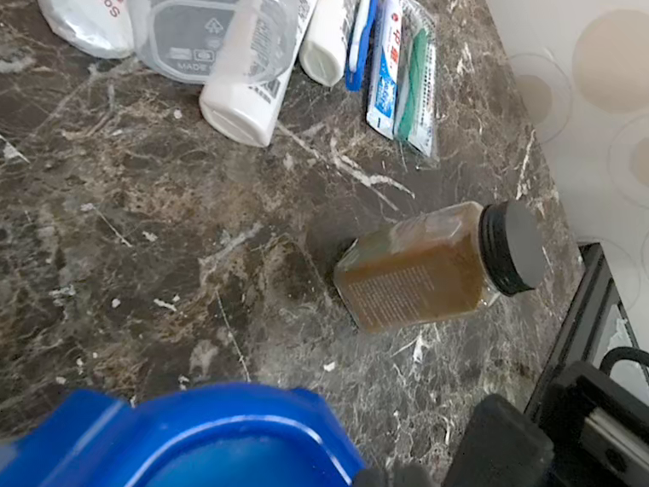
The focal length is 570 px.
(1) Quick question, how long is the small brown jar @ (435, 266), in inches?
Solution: Roughly 4.4 inches
